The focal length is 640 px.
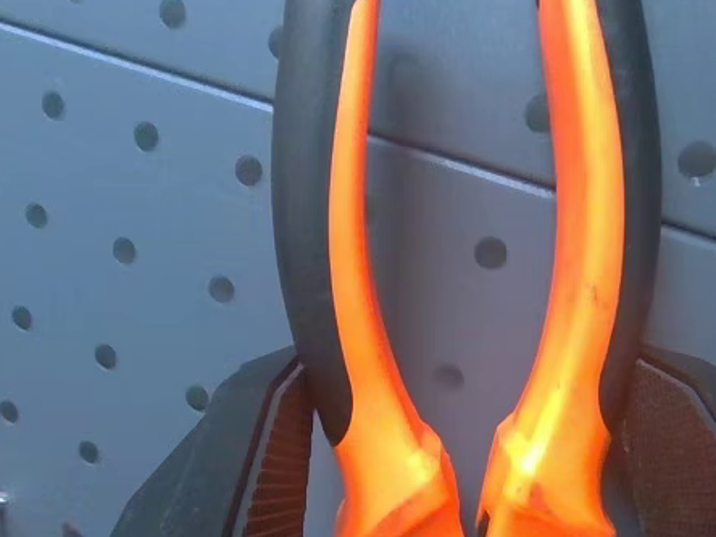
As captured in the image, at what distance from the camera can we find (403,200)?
11.0 centimetres

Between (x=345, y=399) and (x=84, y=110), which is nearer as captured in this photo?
(x=345, y=399)

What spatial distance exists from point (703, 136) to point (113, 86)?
10.6 cm

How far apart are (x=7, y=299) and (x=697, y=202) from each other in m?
0.137

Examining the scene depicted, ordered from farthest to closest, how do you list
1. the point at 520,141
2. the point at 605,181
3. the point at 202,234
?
1. the point at 202,234
2. the point at 520,141
3. the point at 605,181

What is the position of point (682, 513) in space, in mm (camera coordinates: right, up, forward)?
(39, -30, 73)

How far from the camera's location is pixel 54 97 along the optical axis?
133 millimetres

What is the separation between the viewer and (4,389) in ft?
0.473

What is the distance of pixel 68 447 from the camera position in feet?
0.459

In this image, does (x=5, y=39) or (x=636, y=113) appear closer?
(x=636, y=113)

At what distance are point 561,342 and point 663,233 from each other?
1.10 inches

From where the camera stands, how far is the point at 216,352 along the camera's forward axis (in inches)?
4.85

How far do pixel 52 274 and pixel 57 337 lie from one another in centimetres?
1.3

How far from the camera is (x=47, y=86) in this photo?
133 mm

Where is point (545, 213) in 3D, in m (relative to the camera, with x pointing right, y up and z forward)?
(0.030, 0.009, 0.101)

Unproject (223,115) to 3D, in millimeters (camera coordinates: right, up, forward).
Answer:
(-24, 28, 119)

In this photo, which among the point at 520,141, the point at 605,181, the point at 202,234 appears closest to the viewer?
the point at 605,181

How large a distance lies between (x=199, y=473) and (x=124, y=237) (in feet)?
0.241

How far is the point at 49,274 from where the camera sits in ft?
0.448

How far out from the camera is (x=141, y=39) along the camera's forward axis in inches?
4.88

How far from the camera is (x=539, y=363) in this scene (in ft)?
0.289

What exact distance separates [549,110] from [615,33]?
13 millimetres

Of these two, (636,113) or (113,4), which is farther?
(113,4)
